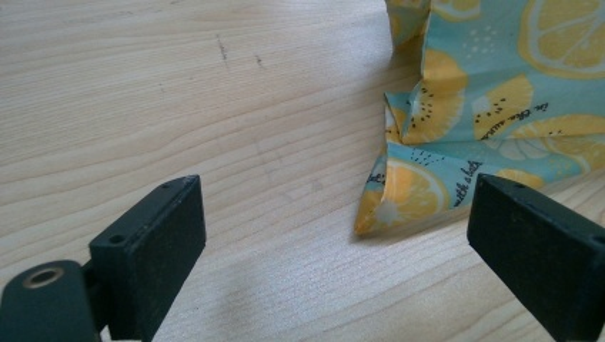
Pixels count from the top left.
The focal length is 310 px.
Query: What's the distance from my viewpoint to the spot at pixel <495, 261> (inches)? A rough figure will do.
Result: ~3 inches.
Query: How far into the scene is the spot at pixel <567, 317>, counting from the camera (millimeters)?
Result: ~64 millimeters.
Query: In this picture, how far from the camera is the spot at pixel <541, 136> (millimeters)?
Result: ~156 millimeters.
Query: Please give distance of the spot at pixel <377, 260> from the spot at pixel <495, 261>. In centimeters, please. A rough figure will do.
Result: ~6 centimeters.
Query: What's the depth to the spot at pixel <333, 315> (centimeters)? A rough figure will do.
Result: ~12 centimeters.
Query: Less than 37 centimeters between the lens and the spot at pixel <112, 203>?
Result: Yes.
